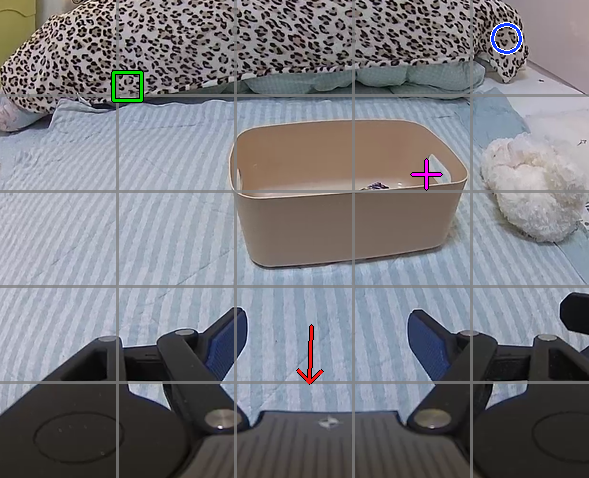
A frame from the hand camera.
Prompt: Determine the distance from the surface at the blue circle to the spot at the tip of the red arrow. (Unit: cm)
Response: 101.1

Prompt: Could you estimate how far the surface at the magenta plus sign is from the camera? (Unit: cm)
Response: 52.5

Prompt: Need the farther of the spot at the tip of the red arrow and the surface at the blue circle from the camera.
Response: surface at the blue circle

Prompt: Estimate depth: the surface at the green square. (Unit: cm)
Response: 80.1

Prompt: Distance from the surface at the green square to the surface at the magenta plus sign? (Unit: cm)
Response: 76.6

